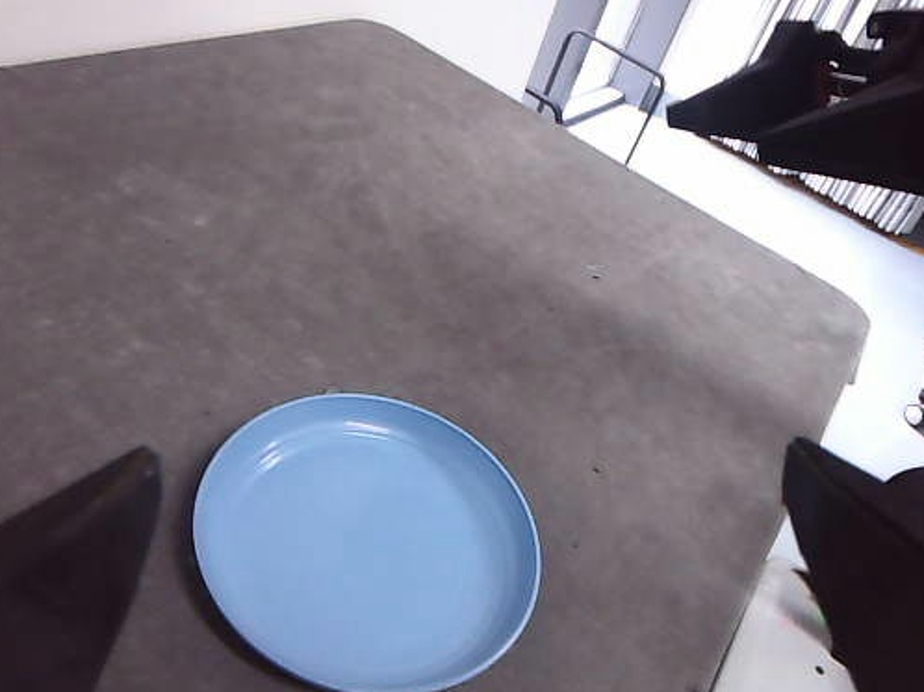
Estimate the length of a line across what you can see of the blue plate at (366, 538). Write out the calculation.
Real size: about 19.7 cm
Edge pixels: (197, 495), (537, 597)
Size in the image = sqrt((537 - 197)^2 + (597 - 495)^2) = 355 px
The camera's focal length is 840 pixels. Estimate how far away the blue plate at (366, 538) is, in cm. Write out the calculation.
Depth = focal length * real size / size in the image = 840 * 19.7 / 355 = 46.6 cm
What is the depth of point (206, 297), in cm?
63.2
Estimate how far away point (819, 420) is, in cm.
75.8
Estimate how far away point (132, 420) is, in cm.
52.0
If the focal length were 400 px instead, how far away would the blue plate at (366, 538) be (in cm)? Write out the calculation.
Depth = focal length * real size / size in the image = 400 * 19.7 / 355 = 22.2 cm
